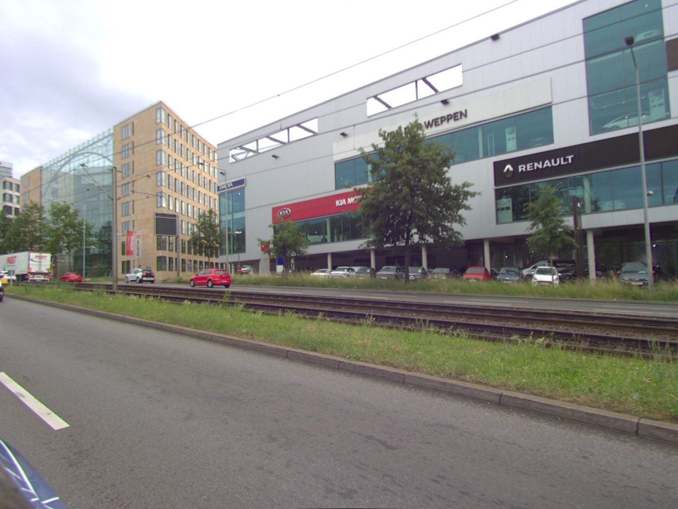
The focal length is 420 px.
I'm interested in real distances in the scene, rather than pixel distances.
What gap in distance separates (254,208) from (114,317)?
45.2m

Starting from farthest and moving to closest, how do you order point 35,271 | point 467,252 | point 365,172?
point 35,271 > point 467,252 > point 365,172

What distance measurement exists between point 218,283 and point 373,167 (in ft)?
45.9

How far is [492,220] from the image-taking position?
3489 cm

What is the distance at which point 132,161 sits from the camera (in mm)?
76480

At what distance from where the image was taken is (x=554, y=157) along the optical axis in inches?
1250

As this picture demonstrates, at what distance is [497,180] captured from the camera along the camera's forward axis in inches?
1360

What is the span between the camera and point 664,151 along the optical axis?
1078 inches

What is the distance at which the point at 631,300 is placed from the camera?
1967 centimetres

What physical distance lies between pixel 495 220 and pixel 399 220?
1007 cm

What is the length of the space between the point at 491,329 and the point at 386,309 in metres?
4.75

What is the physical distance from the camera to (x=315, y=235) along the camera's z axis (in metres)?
64.5

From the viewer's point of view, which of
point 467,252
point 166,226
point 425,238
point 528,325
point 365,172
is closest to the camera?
point 528,325

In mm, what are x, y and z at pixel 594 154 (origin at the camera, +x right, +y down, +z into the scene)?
(18494, -7015, 30051)

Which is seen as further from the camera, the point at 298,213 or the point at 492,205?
the point at 298,213

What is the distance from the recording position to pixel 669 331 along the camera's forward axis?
887cm

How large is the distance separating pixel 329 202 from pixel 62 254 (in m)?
48.6

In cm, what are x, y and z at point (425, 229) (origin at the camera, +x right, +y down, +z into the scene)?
(567, -159, 2755)

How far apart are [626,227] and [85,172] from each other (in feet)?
133

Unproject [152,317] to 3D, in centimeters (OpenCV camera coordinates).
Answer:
(-471, 156, 1088)

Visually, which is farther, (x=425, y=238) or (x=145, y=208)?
(x=145, y=208)

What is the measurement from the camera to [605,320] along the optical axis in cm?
1087
